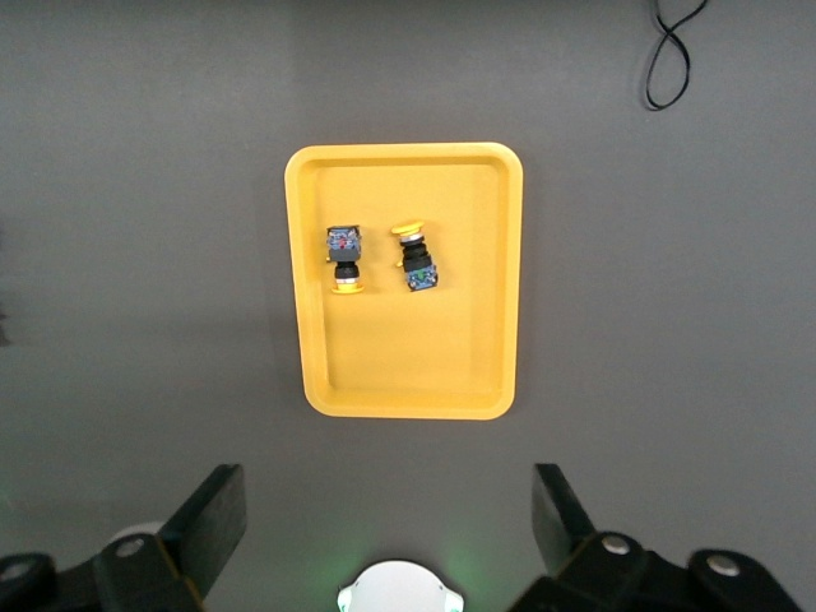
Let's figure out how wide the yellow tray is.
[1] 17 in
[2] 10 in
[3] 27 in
2
